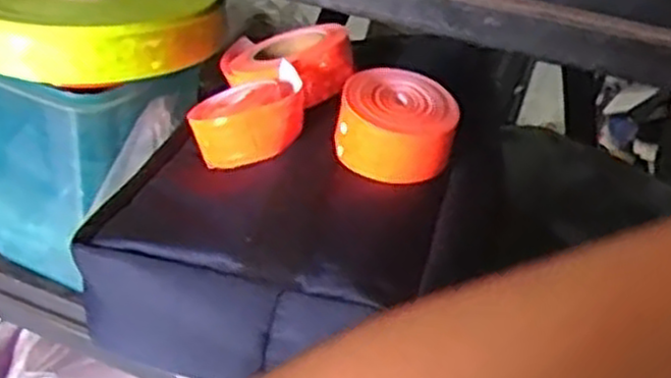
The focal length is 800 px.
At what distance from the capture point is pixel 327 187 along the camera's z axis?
0.35 meters

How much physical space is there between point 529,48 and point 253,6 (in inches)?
11.73

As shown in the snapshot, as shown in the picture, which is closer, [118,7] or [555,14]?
[555,14]

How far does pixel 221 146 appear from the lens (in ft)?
1.23

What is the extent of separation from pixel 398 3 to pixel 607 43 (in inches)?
3.16

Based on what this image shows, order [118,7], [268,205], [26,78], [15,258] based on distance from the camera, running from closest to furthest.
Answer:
[268,205] → [26,78] → [118,7] → [15,258]

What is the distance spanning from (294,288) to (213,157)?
100mm

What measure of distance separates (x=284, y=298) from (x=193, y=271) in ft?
0.12

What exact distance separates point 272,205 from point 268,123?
4.6 centimetres

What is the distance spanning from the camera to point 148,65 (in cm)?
40.9

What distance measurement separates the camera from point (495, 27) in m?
0.31

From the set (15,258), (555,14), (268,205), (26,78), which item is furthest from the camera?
(15,258)

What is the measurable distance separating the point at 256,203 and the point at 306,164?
0.104ft

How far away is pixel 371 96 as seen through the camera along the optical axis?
0.37 m

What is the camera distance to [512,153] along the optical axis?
1.524 feet

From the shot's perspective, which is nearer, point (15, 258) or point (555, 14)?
point (555, 14)

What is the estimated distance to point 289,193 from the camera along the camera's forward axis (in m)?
0.35

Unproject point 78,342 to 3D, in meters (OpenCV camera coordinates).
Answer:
(-0.163, 0.098, 0.501)

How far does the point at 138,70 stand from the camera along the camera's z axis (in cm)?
40.7

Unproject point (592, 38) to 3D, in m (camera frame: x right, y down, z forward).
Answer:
(0.094, -0.056, 0.301)

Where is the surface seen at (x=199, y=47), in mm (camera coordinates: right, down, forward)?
(-74, -77, 431)

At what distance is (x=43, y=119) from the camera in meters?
0.41

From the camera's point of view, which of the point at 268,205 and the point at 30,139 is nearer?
the point at 268,205
